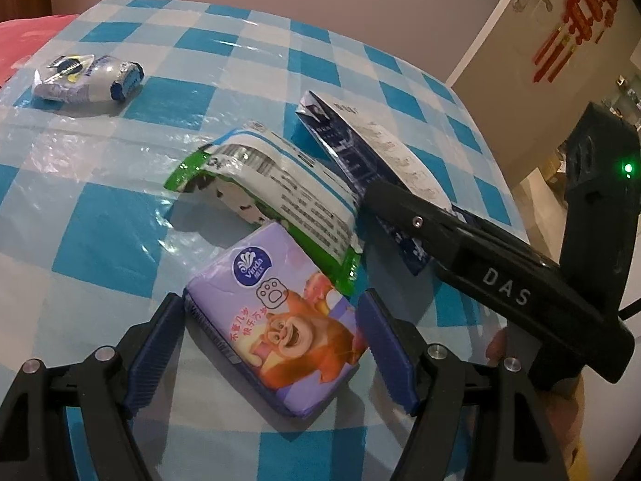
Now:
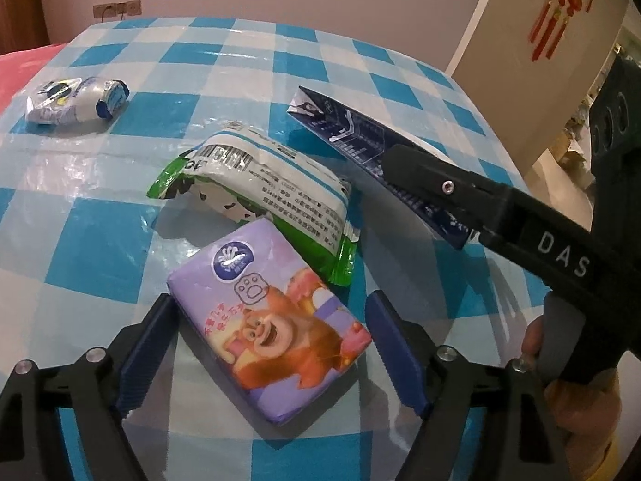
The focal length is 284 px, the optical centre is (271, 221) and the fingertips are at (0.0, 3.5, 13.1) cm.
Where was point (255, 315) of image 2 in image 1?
[278, 318]
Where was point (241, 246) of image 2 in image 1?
[258, 252]
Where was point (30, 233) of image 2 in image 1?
[36, 217]
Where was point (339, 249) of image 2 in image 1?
[345, 260]
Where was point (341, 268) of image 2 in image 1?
[344, 278]
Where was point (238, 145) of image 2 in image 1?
[262, 148]
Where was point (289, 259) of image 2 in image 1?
[303, 263]
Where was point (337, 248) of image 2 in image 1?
[343, 259]
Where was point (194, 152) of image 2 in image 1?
[215, 148]
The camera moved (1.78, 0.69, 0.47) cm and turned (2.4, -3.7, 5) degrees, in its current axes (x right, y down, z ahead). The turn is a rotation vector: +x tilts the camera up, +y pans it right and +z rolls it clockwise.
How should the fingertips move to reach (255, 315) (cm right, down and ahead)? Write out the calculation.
Same point in image 1: (278, 318)
Lens distortion: small
Without the rotation = (278, 318) rotated by (-2.4, 3.7, -5) degrees = (306, 330)
Disparity in x = 306 - 255 = 51 px
Pixels from centre = 306 - 271 = 35 px
Depth = (focal length × move right - pixels from centre × move ahead) / disparity = (284 × 1.78 - 35 × 0.47) / 51 = (505.52 - 16.45) / 51 = 489.07 / 51 = 9.6 cm
Right of the camera = (x - centre x) × depth / focal length = (255 - 271) × 9.6 / 284 = -0.5 cm
Down from the camera = (y - centre y) × depth / focal length = (315 - 221) × 9.6 / 284 = 3.2 cm
From the fingertips = (right, down, depth) - fingertips = (-0.5, 3.2, 9.6) - (0.0, 3.5, 13.1) = (-0.5, -0.3, -3.5) cm
Between the fingers? maybe
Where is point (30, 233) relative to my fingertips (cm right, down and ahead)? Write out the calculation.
Same point in image 1: (36, 217)
Lens distortion: too large to triangulate
Estimated depth ≈ 12.2 cm
Right of the camera ≈ -14.1 cm
Down from the camera ≈ 0.7 cm
From the fingertips = (right, down, depth) - fingertips = (-14.1, 0.7, 12.2) - (0.0, 3.5, 13.1) = (-14.1, -2.8, -0.9) cm
Between the fingers? no
